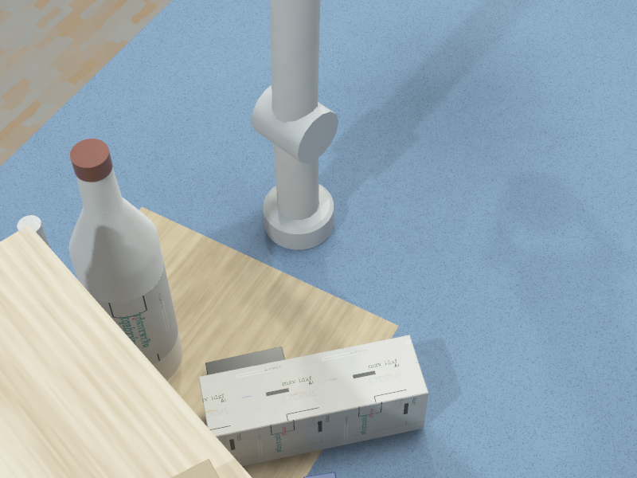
Need depth of the box located at (316, 401) from the camera.
(A) 967 mm
(B) 1618 mm
Answer: A
Need depth of the bottle located at (123, 260) from the camera.
(A) 443 mm
(B) 3718 mm
(C) 1830 mm
(D) 900 mm
Answer: D
Need depth of the spot at (128, 280) from the camera.
(A) 1742 mm
(B) 914 mm
Answer: B
Need depth of the spot at (262, 37) from the camera.
(A) 2601 mm
(B) 1352 mm
(C) 9633 mm
(D) 5006 mm
Answer: B
Need depth of the spot at (162, 362) from the camera.
(A) 1034 mm
(B) 377 mm
(C) 624 mm
Answer: A
Need depth of the spot at (80, 256) from the camera.
(A) 1932 mm
(B) 906 mm
Answer: B
